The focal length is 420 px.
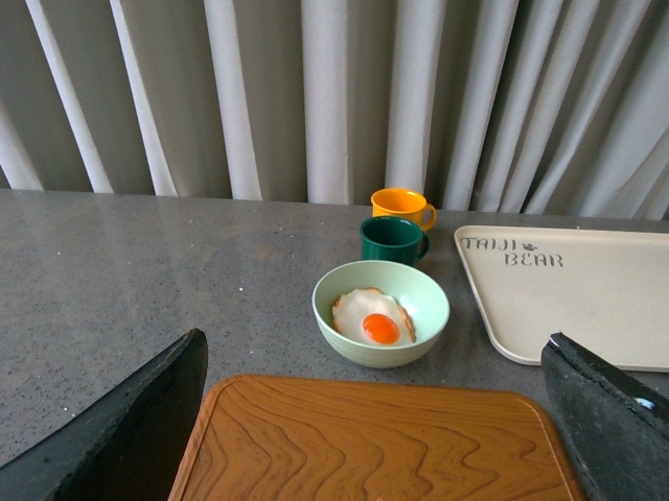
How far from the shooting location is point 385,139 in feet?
2.17

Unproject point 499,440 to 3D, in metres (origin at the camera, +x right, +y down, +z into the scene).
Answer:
(0.129, 0.144, 0.323)

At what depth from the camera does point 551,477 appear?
0.980 ft

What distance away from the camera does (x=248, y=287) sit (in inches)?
19.84

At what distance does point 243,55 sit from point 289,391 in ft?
1.46

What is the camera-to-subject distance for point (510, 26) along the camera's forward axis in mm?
521

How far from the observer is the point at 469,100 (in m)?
0.59

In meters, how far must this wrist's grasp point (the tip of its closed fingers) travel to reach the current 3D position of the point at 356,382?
0.28

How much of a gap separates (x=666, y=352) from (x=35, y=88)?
0.92 m

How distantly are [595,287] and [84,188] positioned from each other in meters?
0.83

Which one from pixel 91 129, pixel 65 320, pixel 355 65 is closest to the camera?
pixel 65 320

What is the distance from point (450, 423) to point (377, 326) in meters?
0.11

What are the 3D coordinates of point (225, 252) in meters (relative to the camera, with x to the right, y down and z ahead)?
(-0.149, -0.006, 0.570)

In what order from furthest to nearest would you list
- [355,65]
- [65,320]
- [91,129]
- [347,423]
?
[91,129] → [355,65] → [65,320] → [347,423]

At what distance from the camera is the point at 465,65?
577mm

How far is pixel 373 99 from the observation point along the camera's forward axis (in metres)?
0.62

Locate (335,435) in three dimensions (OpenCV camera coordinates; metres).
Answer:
(0.001, 0.140, 0.324)

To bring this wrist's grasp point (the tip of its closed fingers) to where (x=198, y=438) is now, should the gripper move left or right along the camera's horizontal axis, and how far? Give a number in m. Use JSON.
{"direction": "left", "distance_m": 0.113}

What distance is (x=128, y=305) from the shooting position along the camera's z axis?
1.553ft

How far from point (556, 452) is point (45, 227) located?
70.5 cm

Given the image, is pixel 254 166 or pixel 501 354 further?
pixel 254 166

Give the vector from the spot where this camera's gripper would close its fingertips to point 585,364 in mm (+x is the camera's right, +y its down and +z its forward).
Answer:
(43, 1, -17)

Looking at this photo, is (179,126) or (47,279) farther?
(179,126)

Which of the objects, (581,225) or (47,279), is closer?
(47,279)

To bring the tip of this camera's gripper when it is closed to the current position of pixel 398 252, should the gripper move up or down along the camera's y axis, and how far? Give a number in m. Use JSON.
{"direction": "up", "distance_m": 0.026}

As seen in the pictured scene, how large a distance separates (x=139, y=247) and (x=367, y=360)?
38.2 centimetres

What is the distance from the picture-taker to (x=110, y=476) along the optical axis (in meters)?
0.06
